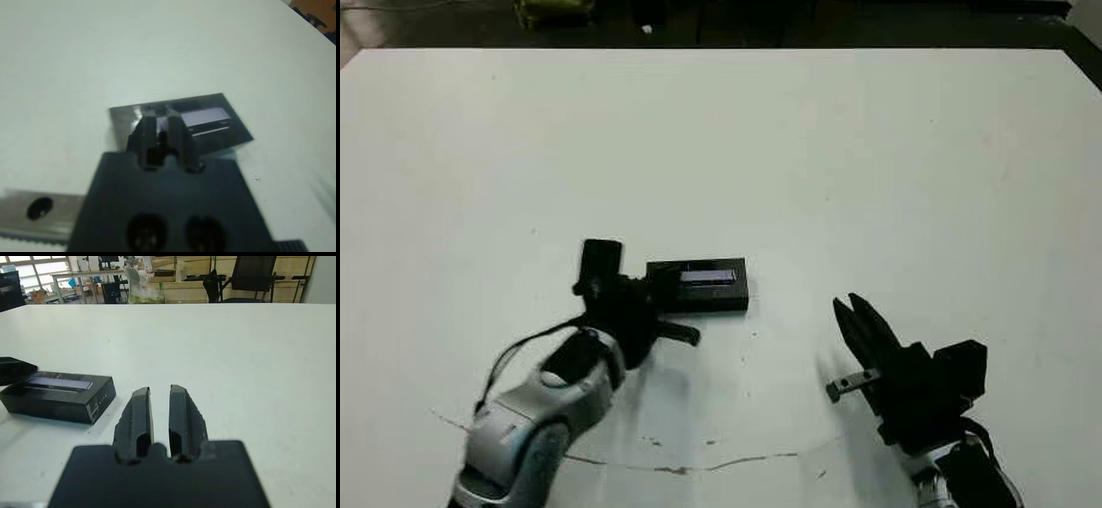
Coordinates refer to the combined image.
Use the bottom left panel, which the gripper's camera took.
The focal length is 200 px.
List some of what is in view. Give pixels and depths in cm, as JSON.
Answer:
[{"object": "flat black rectangular lid", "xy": [57, 395], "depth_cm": 19.6}]

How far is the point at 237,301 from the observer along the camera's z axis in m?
2.04

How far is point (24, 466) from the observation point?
0.15 m

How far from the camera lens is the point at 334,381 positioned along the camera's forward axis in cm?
24.2

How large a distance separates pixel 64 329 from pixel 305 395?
0.52 m

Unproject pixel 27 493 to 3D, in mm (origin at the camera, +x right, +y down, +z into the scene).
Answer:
(-100, 80, 131)

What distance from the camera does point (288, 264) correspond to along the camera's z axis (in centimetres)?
215.8

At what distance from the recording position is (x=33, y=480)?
14.0 centimetres

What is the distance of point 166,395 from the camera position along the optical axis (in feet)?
0.76

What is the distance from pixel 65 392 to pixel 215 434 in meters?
0.15

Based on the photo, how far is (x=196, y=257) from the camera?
2424 millimetres

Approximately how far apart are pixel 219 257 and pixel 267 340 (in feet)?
7.74

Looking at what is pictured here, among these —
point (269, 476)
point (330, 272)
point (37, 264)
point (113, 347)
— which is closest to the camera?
point (269, 476)

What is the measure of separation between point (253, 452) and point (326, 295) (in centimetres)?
258.4

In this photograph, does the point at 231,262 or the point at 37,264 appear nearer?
the point at 231,262

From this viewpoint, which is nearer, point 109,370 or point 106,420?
point 106,420

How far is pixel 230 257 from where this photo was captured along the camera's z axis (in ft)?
7.41

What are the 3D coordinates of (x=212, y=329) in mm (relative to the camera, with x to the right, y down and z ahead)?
(94, -113, 437)
